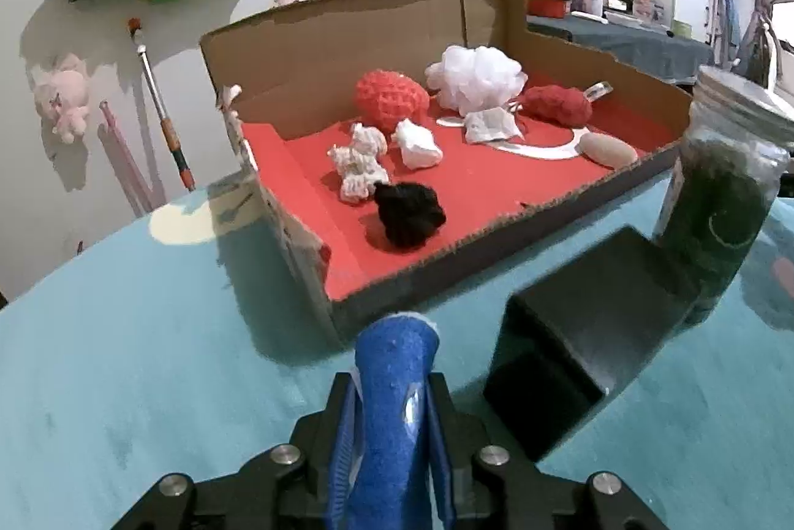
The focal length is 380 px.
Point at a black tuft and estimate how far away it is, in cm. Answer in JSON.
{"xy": [408, 213], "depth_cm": 19.9}
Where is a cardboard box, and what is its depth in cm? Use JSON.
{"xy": [337, 29], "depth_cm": 29.4}
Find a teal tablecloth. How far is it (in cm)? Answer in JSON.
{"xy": [141, 385], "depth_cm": 17.3}
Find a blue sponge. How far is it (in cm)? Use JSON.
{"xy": [392, 416], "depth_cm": 10.4}
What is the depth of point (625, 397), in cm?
13.9
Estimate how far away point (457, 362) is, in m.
0.164
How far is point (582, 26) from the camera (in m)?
0.724
